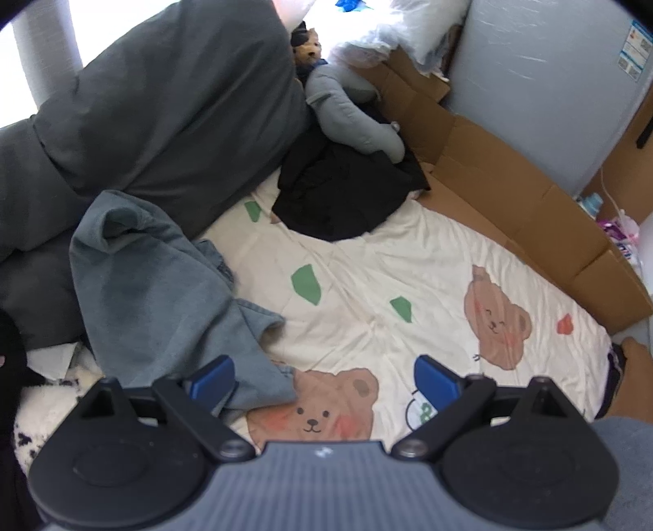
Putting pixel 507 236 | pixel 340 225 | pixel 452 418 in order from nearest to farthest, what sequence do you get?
pixel 452 418 → pixel 340 225 → pixel 507 236

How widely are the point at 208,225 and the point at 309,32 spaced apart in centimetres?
53.5

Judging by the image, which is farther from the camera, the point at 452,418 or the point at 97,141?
the point at 97,141

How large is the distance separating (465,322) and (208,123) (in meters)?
0.622

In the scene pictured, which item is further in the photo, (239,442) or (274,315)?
(274,315)

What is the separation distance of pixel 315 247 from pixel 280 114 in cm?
29.3

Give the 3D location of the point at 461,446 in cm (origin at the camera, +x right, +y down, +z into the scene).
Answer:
(3.0, 3.6, 5.6)

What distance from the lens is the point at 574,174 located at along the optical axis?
533 millimetres

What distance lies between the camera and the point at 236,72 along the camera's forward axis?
0.430 meters

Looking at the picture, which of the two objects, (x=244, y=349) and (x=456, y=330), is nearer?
(x=244, y=349)

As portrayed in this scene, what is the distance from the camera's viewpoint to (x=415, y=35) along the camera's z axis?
50.4 centimetres

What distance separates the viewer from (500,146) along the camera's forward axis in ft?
2.033

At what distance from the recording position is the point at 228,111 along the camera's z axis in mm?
475

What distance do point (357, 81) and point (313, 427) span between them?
799mm

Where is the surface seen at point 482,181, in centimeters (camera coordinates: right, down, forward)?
(42.0, -27.8, 72.0)

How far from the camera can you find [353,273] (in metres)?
0.589

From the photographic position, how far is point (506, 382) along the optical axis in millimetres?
513

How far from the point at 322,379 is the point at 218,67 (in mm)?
570

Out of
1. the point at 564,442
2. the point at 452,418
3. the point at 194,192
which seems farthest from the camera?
the point at 194,192

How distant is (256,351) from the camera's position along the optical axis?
1.501ft

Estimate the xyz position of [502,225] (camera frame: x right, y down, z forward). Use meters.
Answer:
(0.488, -0.162, 0.743)

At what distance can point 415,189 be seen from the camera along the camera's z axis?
735mm

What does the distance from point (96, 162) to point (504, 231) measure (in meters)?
0.952
